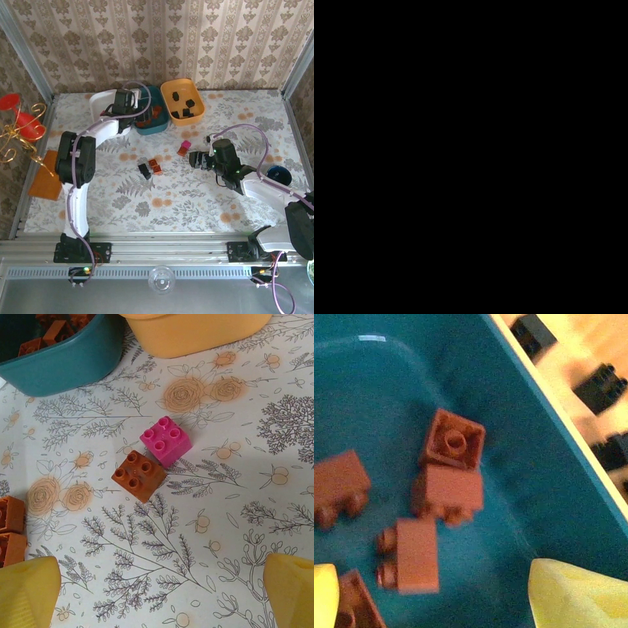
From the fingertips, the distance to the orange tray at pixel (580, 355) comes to 27.7 cm.
